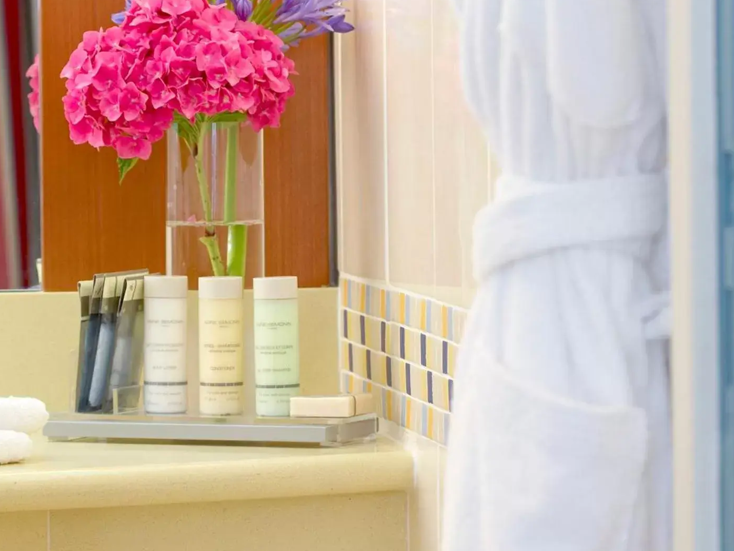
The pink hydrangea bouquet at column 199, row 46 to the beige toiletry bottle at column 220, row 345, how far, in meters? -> 0.262
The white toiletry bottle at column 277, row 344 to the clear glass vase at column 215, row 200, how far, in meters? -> 0.152
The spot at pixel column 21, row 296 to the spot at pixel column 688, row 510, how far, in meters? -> 0.826
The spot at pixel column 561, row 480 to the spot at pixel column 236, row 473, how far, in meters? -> 0.449
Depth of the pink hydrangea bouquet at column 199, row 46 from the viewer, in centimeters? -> 156.5
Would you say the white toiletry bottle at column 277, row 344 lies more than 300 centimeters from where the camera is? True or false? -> false
